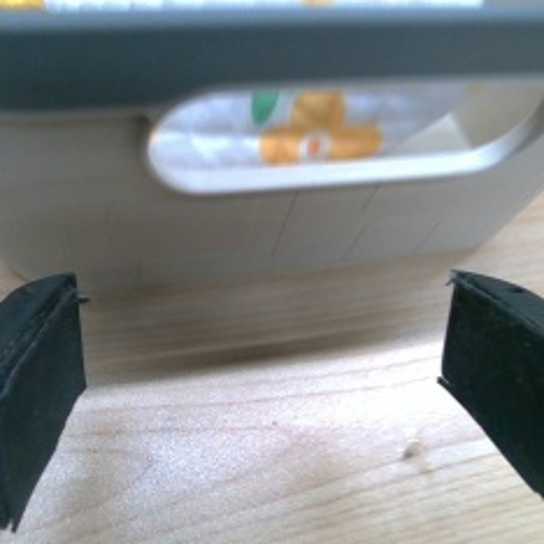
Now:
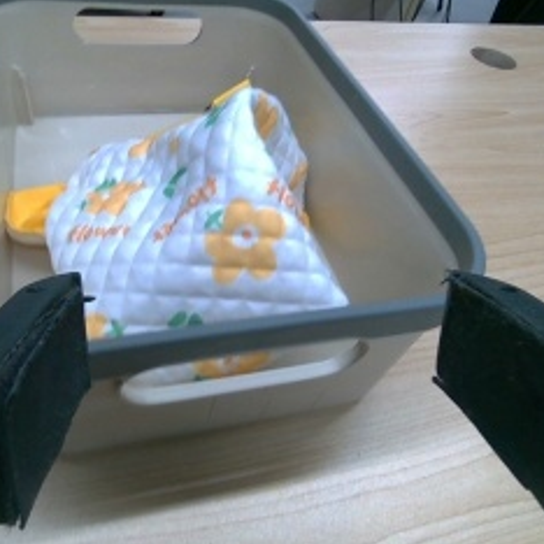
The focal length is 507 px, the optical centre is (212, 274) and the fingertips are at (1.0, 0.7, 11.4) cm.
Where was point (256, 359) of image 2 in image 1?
[359, 146]
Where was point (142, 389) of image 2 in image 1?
[182, 170]
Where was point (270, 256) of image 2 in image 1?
out of view
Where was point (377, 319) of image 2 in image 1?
out of view
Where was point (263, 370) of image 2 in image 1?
[371, 159]
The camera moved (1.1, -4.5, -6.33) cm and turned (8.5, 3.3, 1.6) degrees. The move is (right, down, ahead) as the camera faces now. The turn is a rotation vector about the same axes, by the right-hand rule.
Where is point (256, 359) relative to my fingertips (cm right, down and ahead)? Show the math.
Same point in image 1: (359, 146)
Lens distortion: small
Without the rotation = (359, 146) rotated by (-8.5, -3.3, -1.6) degrees = (322, 221)
Parallax in y = 221 - 359 = -138 px
Pixels from centre = 221 - 274 = -53 px
Depth = (focal length * move down - pixels from centre * move ahead) / parallax = (507 * (-4.5) - (-53) * (-6.33)) / (-138) = (-2281.5 - 335.49) / (-138) = -2616.99 / (-138) = 19.0 cm
Right of the camera = (x - centre x) * depth / focal length = (256 - 212) * 19.0 / 507 = 1.6 cm
Down from the camera = (y - centre y) * depth / focal length = (359 - 274) * 19.0 / 507 = 3.2 cm
Offset = (right, down, depth) - fingertips = (1.6, 3.2, 19.0) - (1.0, 0.7, 11.4) = (0.6, 2.5, 7.6) cm
Between the fingers? no
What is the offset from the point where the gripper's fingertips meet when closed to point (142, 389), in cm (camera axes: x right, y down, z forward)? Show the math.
Same point in image 1: (182, 170)
Lens distortion: small
Without the rotation = (182, 170) rotated by (-8.5, -3.3, -1.6) degrees = (152, 248)
Parallax in y = 248 - 389 = -141 px
Pixels from centre = 248 - 274 = -26 px
Depth = (focal length * move down - pixels from centre * move ahead) / parallax = (507 * (-4.5) - (-26) * (-6.33)) / (-141) = (-2281.5 - 164.58) / (-141) = -2446.08 / (-141) = 17.3 cm
Right of the camera = (x - centre x) * depth / focal length = (142 - 212) * 17.3 / 507 = -2.4 cm
Down from the camera = (y - centre y) * depth / focal length = (389 - 274) * 17.3 / 507 = 3.9 cm
Offset = (right, down, depth) - fingertips = (-2.4, 3.9, 17.3) - (1.0, 0.7, 11.4) = (-3.4, 3.2, 5.9) cm
Between the fingers? no
